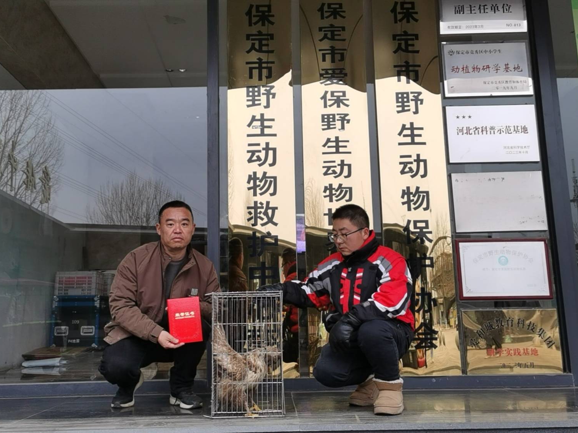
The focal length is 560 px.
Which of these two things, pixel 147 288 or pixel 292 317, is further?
pixel 292 317

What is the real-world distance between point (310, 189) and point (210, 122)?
744 millimetres

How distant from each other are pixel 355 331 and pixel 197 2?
2.90 m

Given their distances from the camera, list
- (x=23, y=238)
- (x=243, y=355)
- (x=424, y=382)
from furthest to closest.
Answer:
(x=23, y=238) > (x=424, y=382) > (x=243, y=355)

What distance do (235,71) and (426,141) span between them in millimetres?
1279

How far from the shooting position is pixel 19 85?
4.97m

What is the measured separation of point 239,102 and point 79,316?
7.89 ft

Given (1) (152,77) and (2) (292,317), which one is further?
(1) (152,77)

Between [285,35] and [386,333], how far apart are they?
2118 mm

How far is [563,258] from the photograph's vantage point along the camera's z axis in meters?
3.37

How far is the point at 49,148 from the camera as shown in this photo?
529 cm

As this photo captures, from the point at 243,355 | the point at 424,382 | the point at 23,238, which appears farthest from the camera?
the point at 23,238

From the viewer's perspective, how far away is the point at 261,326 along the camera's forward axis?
7.95 ft

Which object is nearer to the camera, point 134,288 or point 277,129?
point 134,288

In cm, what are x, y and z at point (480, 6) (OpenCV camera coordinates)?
(125, -138, 371)

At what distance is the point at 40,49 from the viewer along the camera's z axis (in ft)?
15.6

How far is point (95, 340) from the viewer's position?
181 inches

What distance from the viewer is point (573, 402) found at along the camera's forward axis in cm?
269

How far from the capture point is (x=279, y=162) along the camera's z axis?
347cm

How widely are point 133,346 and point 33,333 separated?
231cm

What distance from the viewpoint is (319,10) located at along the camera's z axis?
3679 millimetres

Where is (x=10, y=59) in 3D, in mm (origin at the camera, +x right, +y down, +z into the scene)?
(-2375, -1339, 4741)

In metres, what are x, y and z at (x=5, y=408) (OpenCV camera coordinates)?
(-1.41, 0.96, 2.77)
